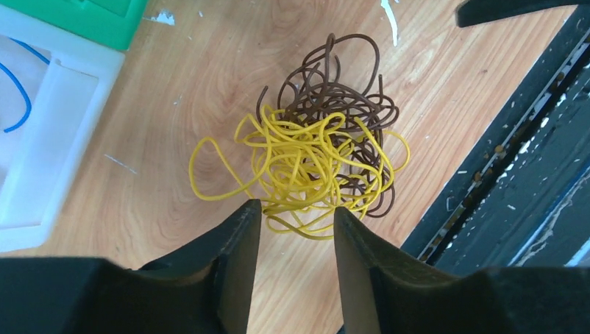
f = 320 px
Operator: Of the two, the surface at x=14, y=131 and the surface at x=23, y=139, which is closest to the camera?
Robot: the surface at x=23, y=139
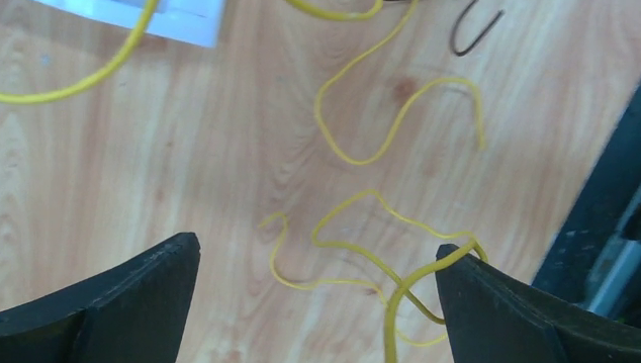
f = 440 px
Operator: Of the two, the surface at x=560, y=26 and the surface at x=262, y=242, which is closest to the camera?
Robot: the surface at x=560, y=26
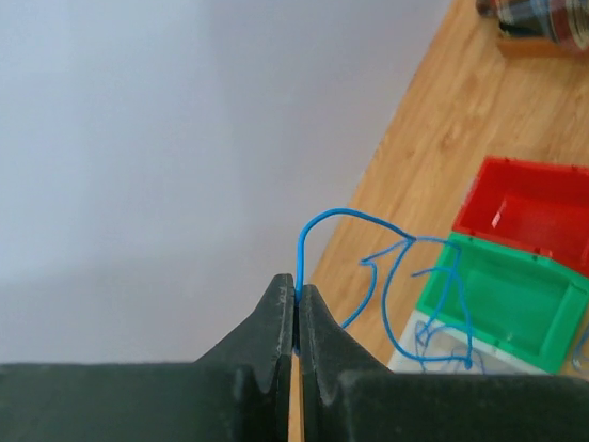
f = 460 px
Operator: Of the two, the surface at x=516, y=21 and the surface at x=312, y=89, which is closest to the camera?
Robot: the surface at x=516, y=21
